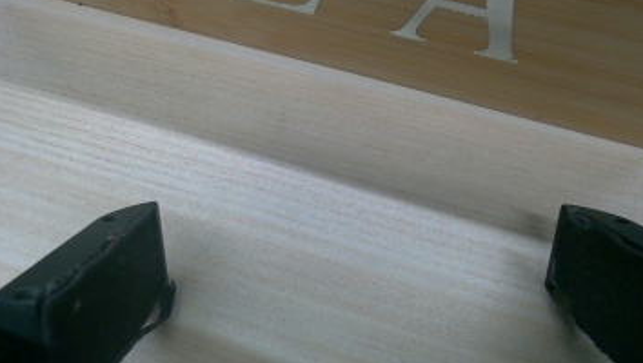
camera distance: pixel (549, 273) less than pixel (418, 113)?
Yes.
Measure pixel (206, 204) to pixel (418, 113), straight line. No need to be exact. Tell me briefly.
About 7 cm.
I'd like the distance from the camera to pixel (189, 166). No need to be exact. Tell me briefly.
11 cm from the camera.
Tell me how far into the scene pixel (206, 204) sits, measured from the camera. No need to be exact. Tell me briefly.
Somewhere near 11 cm.
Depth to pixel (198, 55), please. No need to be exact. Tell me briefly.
Approximately 13 cm.
